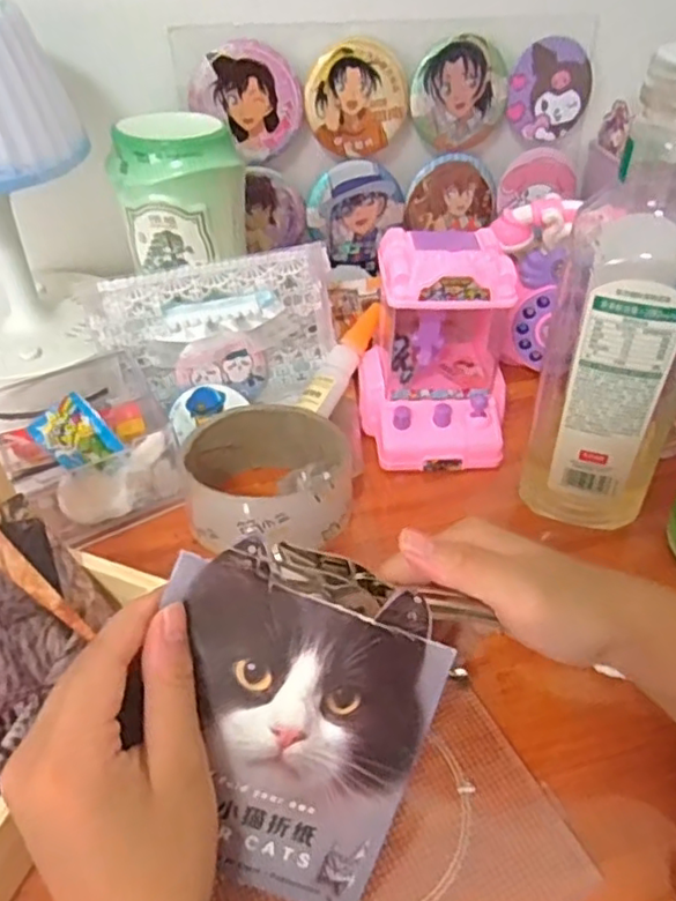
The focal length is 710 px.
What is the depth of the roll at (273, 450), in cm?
41.5
